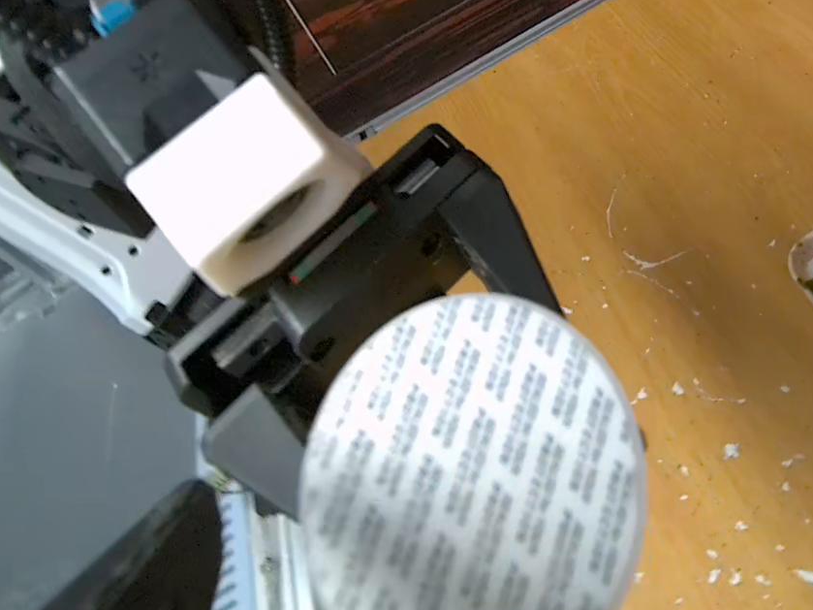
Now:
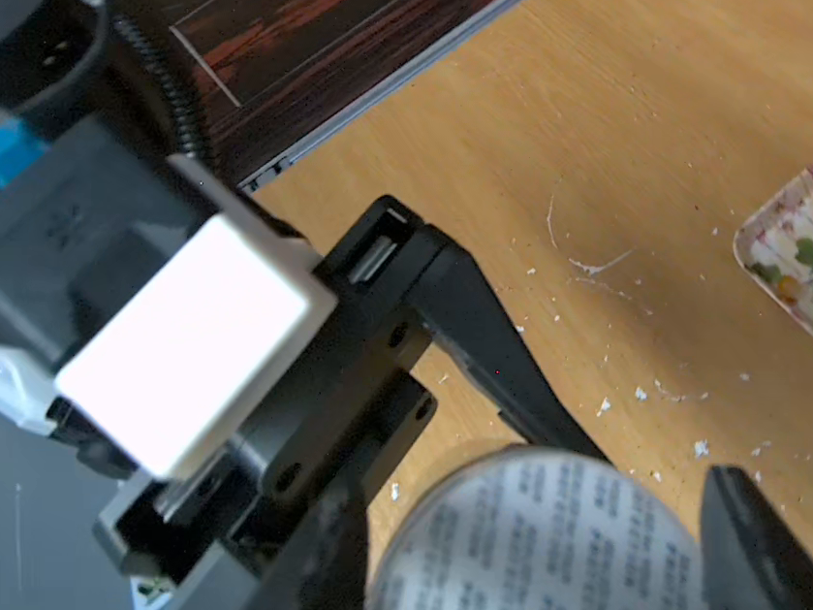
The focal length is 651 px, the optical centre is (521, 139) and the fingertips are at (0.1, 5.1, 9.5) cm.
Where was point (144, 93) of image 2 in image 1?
[237, 6]
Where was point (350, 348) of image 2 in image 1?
[385, 243]
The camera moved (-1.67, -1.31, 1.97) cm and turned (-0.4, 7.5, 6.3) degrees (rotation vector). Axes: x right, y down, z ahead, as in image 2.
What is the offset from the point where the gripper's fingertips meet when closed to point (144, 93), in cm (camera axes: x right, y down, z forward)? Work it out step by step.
Same point in image 1: (237, 6)
Lens distortion: small, but non-square pixels can throw off triangulation
Depth by eye ≈ 16.7 cm
Right of the camera = (x − centre x) × depth / focal length = (144 − 521) × 16.7 / 651 = -9.7 cm
Down from the camera = (y − centre y) × depth / focal length = (93 − 139) × 16.7 / 651 = -1.2 cm
Offset = (right, down, depth) − fingertips = (-9.7, -1.2, 16.7) − (0.1, 5.1, 9.5) = (-9.8, -6.3, 7.2) cm
Would the fingertips close on that exact spot? no
